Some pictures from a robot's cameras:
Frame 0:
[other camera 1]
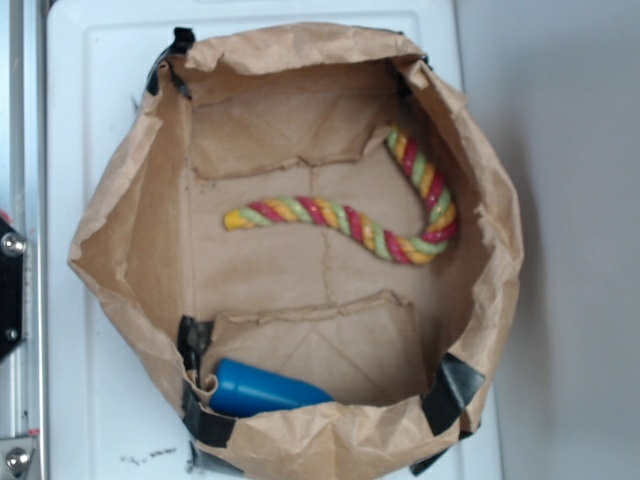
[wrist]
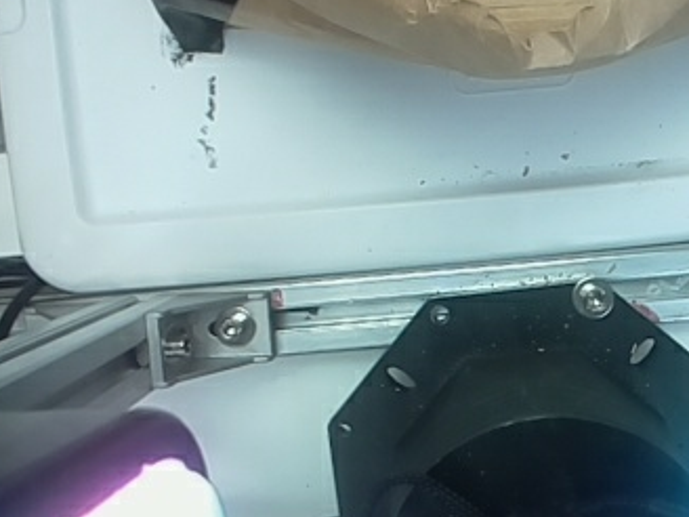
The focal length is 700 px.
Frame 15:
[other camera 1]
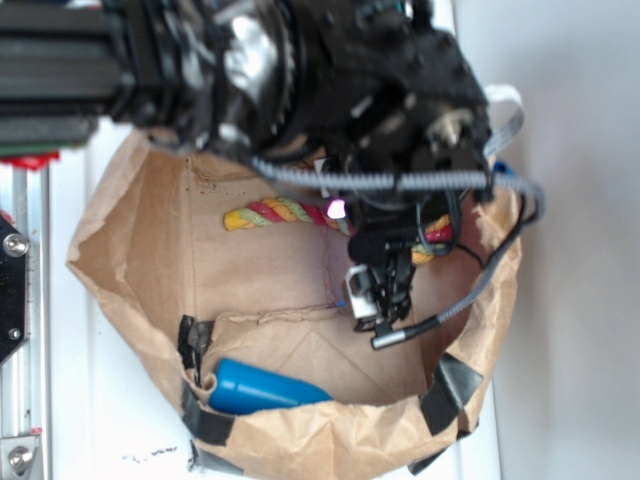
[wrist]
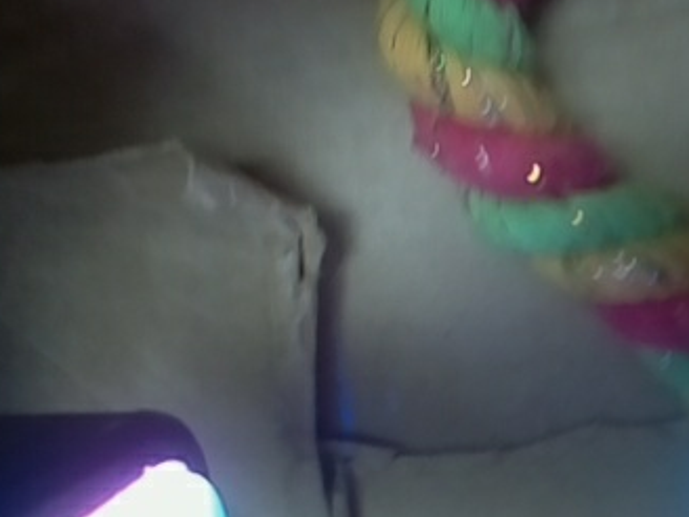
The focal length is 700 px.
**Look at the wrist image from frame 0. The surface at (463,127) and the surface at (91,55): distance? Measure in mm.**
155 mm.

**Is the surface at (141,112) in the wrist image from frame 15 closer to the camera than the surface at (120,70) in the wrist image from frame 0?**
Yes.

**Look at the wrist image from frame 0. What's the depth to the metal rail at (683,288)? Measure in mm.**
265 mm.

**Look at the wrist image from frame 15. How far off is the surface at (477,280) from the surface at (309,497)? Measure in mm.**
46 mm.

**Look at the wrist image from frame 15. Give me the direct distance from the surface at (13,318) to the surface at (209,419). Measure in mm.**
41 mm.

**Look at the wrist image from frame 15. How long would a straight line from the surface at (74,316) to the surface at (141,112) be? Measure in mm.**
38 mm.

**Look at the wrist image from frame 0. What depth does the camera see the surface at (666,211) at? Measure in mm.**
266 mm.

